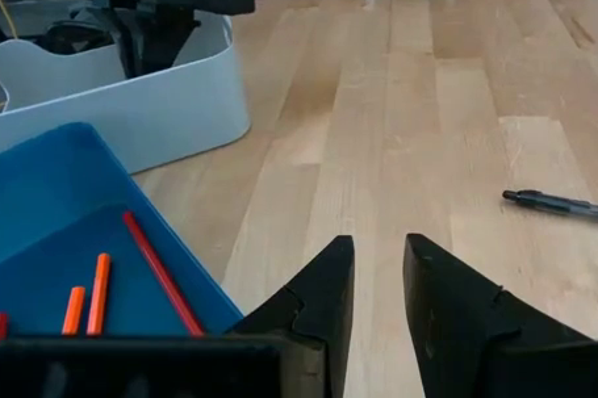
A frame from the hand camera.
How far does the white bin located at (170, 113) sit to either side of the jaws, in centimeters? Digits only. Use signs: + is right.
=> -13.9
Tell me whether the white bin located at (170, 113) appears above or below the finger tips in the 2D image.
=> above
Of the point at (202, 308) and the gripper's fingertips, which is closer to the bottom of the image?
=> the point at (202, 308)
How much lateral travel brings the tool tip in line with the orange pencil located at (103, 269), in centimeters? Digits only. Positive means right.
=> -16.0
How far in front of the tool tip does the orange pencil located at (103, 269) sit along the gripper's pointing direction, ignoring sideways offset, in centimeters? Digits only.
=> 13.3
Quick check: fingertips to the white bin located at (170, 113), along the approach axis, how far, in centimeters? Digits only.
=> 21.9
